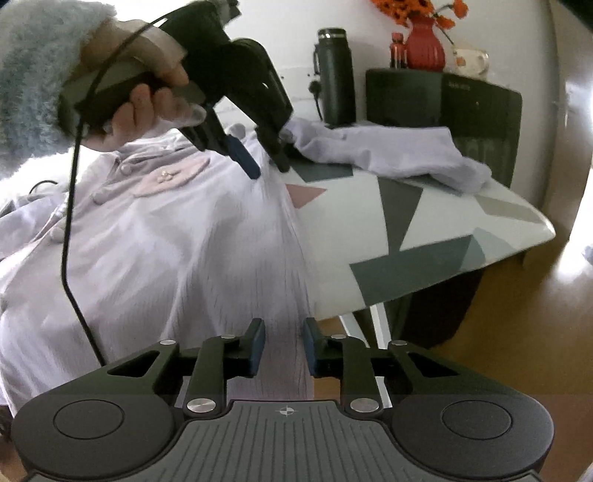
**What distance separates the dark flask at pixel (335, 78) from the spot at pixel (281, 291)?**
about 57.0 centimetres

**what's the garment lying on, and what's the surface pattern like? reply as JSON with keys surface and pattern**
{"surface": "ironing board", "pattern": "geometric shapes on white"}

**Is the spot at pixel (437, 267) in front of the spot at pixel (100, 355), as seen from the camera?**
no

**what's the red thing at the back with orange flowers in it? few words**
a red vase

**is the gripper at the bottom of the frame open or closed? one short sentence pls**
The gripper at the bottom is open.

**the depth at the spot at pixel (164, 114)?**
about 16.4 centimetres

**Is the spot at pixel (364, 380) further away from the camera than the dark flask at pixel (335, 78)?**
no

